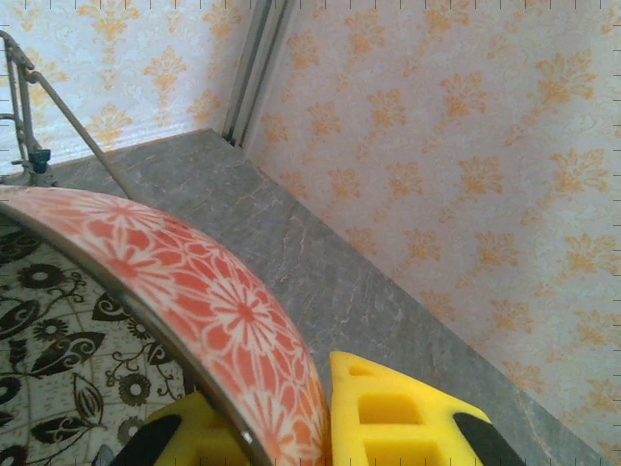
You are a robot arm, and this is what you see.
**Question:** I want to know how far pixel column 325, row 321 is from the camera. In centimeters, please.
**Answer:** roughly 40.8 cm

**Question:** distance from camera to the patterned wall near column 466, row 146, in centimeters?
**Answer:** roughly 44.0 cm

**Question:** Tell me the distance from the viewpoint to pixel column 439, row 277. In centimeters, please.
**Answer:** roughly 52.3 cm

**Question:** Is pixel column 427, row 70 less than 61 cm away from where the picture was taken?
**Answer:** yes

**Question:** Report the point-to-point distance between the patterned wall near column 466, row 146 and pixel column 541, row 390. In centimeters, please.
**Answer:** roughly 33.9 cm

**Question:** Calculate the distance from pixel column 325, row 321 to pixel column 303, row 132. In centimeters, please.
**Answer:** roughly 28.9 cm

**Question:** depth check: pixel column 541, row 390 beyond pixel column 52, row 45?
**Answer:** yes

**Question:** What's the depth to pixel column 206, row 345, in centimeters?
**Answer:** roughly 5.1 cm

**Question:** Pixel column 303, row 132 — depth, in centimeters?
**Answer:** roughly 56.2 cm

